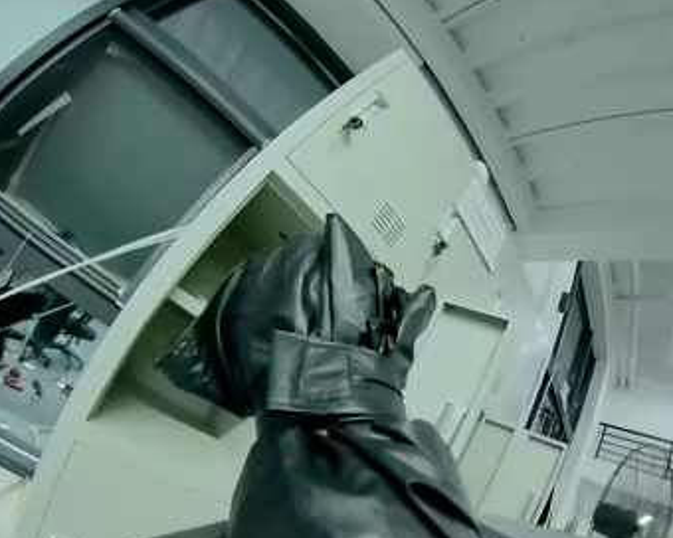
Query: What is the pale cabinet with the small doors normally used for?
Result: storing belongings
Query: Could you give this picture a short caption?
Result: Shiny black material before pale lockers
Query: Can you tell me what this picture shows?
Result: A tilted, wide-angle indoor view shows a bundle of shiny black material with a strap in front of a pale green locker cabinet, with dark glass panels on the left and a white ceiling above.
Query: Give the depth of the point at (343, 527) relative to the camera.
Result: 6 cm
